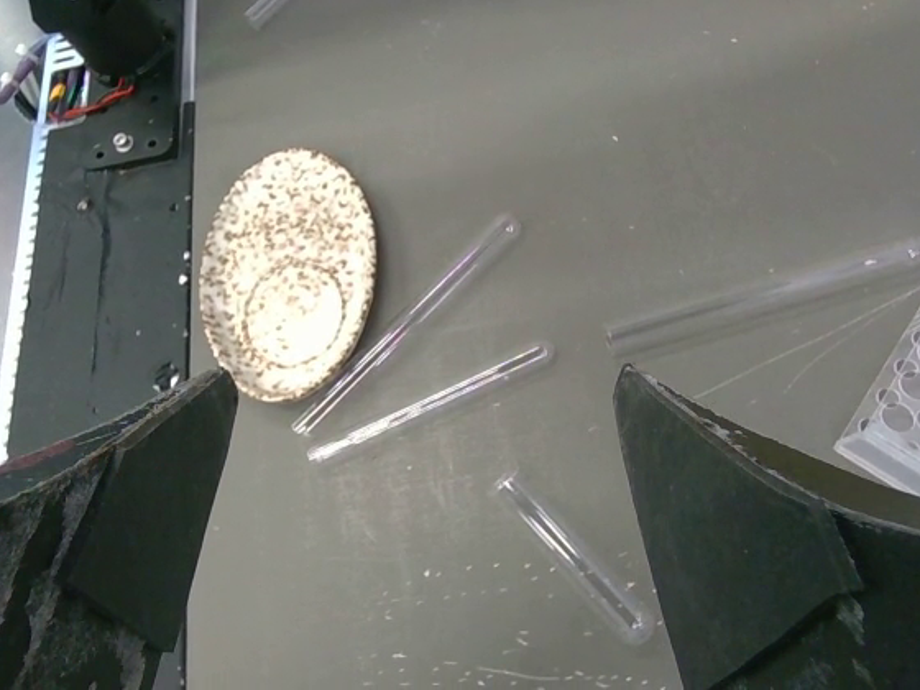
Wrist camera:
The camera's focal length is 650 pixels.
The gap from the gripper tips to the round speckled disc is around 11 inches.
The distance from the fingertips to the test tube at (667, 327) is 10 inches.
